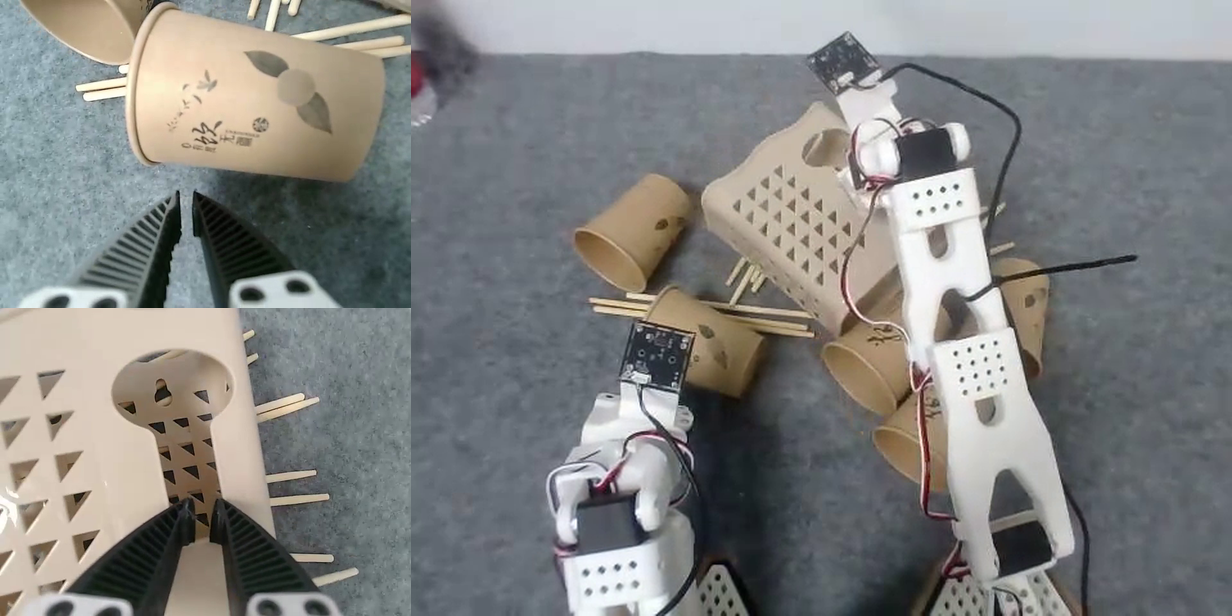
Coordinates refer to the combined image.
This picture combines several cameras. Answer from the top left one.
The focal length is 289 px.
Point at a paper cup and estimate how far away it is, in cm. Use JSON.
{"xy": [257, 96], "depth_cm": 9.1}
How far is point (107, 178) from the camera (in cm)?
16.7
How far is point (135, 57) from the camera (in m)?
0.093
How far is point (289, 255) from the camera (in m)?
0.134
